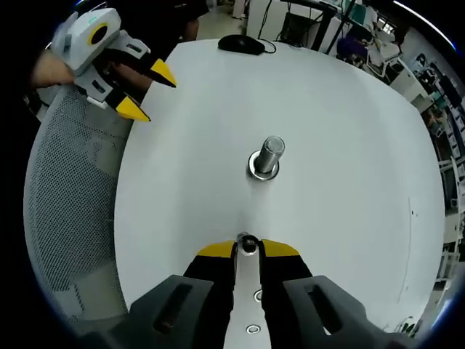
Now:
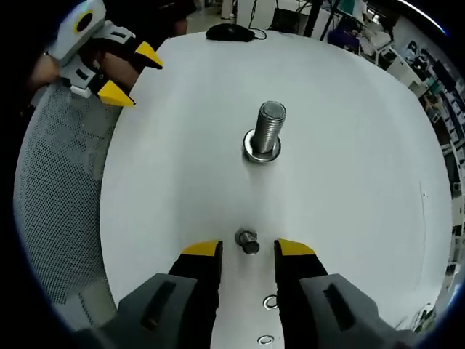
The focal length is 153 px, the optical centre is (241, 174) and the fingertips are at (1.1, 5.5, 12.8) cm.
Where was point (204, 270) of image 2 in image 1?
[220, 272]
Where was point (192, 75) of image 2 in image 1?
[203, 90]
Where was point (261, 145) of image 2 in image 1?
[263, 166]
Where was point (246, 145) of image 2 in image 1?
[250, 165]
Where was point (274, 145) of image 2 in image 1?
[273, 167]
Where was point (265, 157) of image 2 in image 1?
[265, 176]
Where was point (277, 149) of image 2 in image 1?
[276, 170]
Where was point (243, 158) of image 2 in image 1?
[247, 175]
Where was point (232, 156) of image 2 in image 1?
[237, 172]
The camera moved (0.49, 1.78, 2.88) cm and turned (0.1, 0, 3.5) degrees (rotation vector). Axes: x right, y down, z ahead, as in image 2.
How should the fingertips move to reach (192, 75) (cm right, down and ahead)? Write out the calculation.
Match in image 1: (203, 90)
Lens distortion: too large to triangulate
Depth ≈ 20.2 cm
Right of the camera ≈ -7.8 cm
Down from the camera ≈ -15.9 cm
From the fingertips = (right, down, depth) − fingertips = (-7.8, -15.9, 20.2) − (1.1, 5.5, 12.8) = (-8.9, -21.4, 7.4) cm
Would closing now pinch that exact spot? no
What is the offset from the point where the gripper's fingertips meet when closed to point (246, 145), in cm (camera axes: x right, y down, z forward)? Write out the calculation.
Match in image 1: (250, 165)
Lens distortion: small
Corrected for the turn = (250, 165) rotated by (-0.1, 0, -3.5) degrees = (249, 165)
Shift in y = 165 − 145 = 20 px
Pixels from centre = 165 − 174 = -9 px
Depth = (focal length × move down − pixels from centre × move ahead) ÷ shift = (153 × 1.78 − (-9) × 2.88) ÷ 20 = (272.34 − (-25.92)) ÷ 20 = 298.26 ÷ 20 = 14.9 cm
Right of the camera = (x − centre x) × depth ÷ focal length = (246 − 241) × 14.9 ÷ 153 = 0.5 cm
Down from the camera = (y − centre y) × depth ÷ focal length = (145 − 174) × 14.9 ÷ 153 = -2.8 cm
From the fingertips = (right, down, depth) − fingertips = (0.5, -2.8, 14.9) − (1.1, 5.5, 12.8) = (-0.6, -8.3, 2.1) cm
Would closing now pinch that exact spot? no
